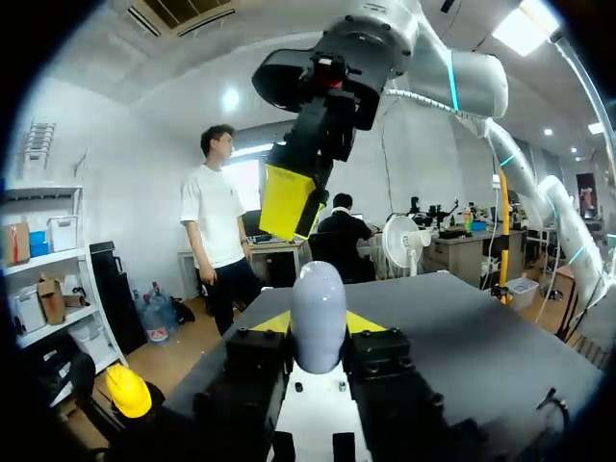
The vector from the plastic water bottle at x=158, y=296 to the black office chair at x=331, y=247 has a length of 178cm.
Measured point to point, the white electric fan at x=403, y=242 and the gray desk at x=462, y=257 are 64cm apart.
